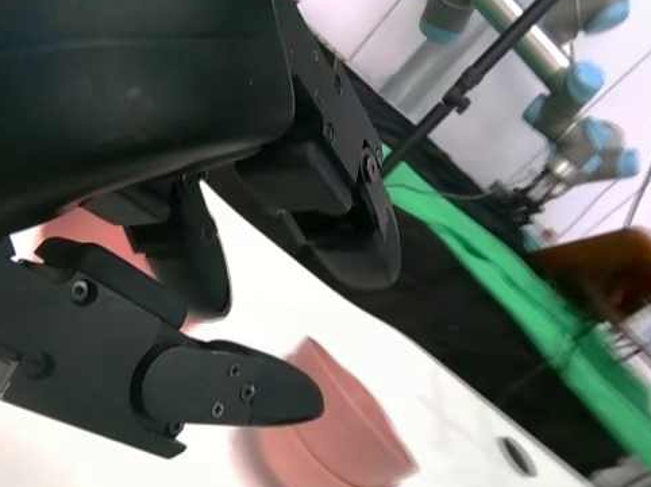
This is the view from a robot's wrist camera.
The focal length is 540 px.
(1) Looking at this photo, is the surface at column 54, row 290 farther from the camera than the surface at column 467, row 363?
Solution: No
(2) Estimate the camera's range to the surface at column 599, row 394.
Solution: 95.5 cm, roughly.
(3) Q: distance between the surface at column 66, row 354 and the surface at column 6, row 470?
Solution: Best guess: 23.0 cm.
